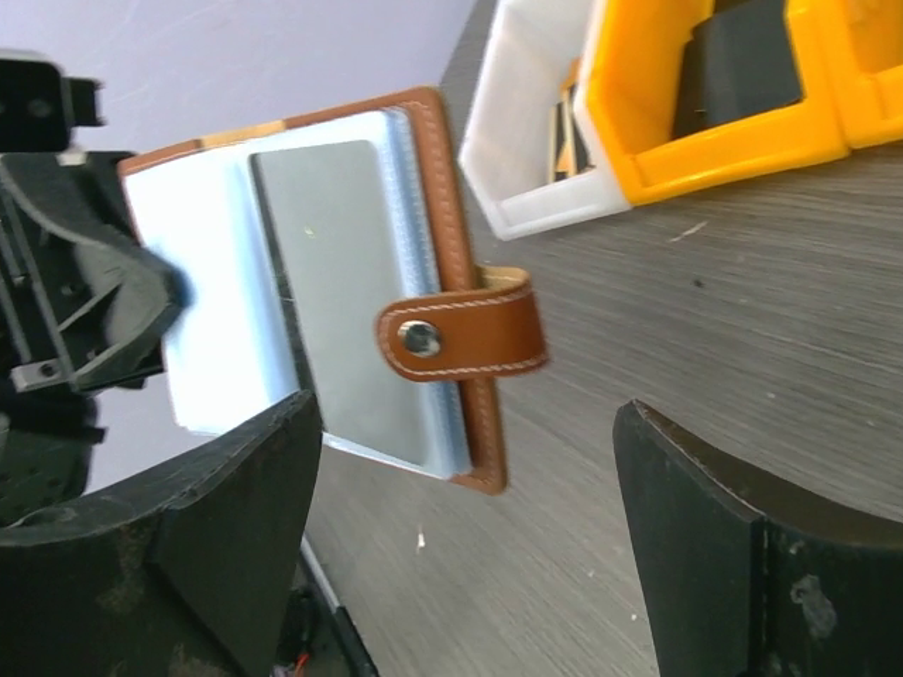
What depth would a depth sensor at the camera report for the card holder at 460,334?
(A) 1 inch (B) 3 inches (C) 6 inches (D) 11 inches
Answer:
C
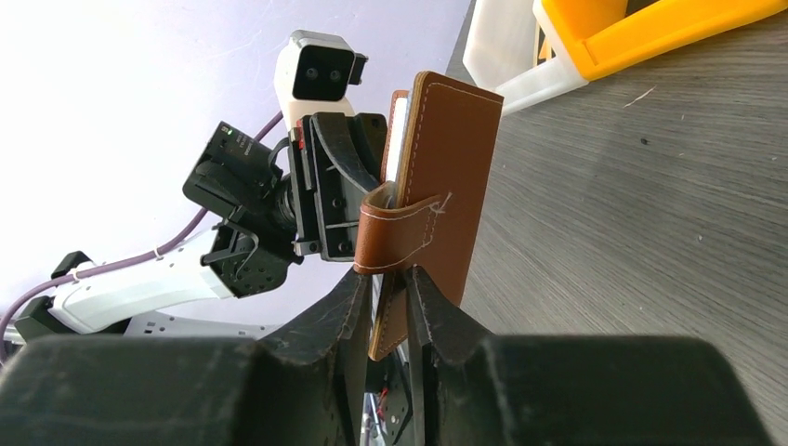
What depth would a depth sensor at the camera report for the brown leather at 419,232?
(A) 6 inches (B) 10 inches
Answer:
A
